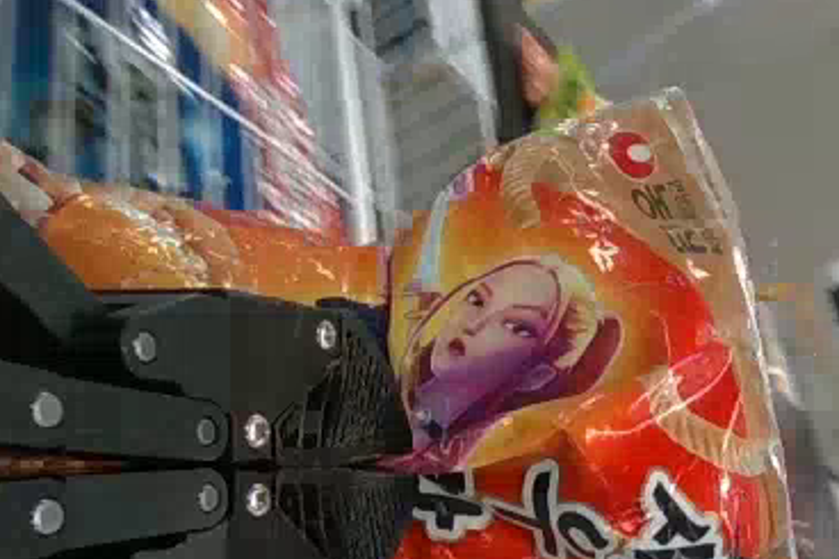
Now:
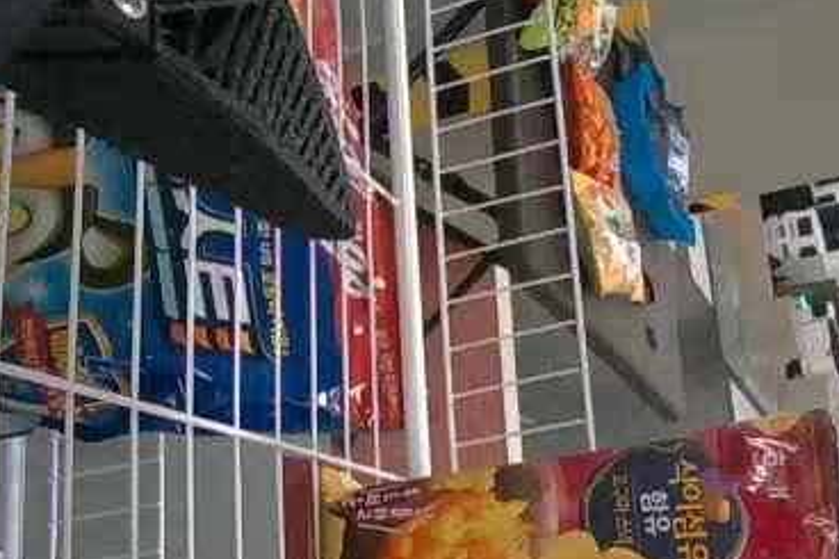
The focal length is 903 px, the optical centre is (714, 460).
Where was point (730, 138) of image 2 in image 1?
[769, 226]
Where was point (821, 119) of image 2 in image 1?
out of view
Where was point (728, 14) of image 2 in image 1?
[740, 109]
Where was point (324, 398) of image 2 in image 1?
hidden
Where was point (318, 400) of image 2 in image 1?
hidden
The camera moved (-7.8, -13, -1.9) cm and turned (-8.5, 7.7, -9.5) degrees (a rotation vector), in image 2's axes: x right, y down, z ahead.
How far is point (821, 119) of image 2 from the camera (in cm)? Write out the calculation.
Same point in image 1: out of view, so can't triangulate
Estimated depth ≈ 221.3 cm
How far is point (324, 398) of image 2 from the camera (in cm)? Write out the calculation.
Same point in image 1: hidden, so can't triangulate
Estimated depth ≈ 45.6 cm
